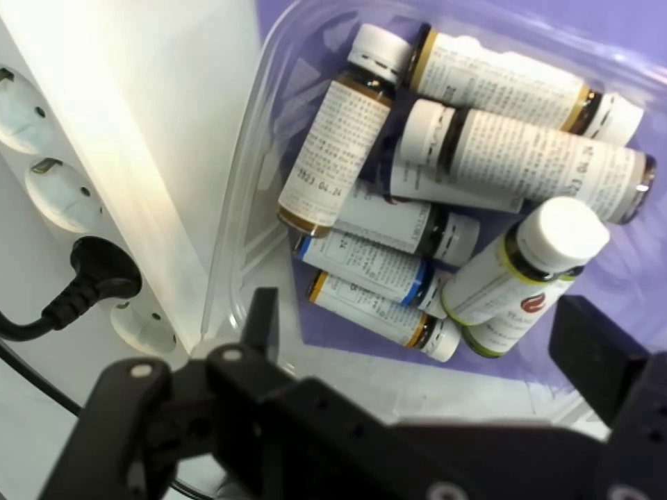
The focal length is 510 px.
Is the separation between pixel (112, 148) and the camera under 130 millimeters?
no
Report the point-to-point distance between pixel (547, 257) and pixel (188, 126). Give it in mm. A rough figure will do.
169
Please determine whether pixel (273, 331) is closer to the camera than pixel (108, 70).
yes
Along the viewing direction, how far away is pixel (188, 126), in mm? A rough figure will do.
241
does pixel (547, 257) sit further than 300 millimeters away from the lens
no
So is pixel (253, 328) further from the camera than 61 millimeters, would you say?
yes
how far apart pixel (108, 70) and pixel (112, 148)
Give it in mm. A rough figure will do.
36
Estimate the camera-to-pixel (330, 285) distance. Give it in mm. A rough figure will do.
241
